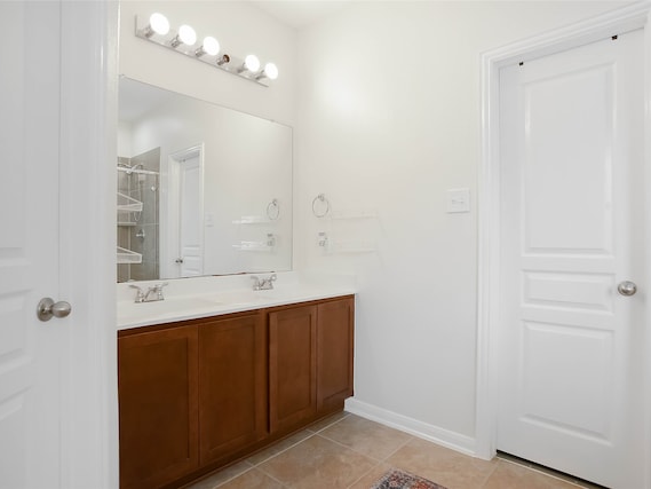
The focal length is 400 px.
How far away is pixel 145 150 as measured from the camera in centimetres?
212

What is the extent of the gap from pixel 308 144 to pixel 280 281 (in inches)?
38.9

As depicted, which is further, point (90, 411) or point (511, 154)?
point (511, 154)

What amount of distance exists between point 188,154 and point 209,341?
3.67ft

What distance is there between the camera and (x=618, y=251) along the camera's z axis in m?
1.76

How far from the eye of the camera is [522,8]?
1.94 meters

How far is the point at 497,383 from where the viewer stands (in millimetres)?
2074

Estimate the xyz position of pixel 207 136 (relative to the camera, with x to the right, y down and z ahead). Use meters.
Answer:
(-0.70, -0.64, 2.38)

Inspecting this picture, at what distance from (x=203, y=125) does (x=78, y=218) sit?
1.37 m

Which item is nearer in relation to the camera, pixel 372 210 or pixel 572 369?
pixel 572 369

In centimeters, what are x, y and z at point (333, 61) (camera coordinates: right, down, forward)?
(5, -125, 272)

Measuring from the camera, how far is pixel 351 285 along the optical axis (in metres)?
2.60

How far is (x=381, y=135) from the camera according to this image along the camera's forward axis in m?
2.46

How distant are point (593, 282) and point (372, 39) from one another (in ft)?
6.09

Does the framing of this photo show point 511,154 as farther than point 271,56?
No

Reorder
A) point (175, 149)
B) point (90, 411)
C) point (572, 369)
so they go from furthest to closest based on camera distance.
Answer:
1. point (175, 149)
2. point (572, 369)
3. point (90, 411)

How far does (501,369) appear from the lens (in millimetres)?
2078

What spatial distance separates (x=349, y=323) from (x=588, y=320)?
128 centimetres

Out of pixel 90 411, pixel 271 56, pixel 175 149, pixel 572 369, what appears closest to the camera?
pixel 90 411

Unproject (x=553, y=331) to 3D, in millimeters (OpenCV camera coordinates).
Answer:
(1107, 423, 1945)

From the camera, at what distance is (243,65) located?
251cm

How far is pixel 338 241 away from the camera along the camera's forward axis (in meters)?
2.67

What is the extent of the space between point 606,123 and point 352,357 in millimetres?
1857
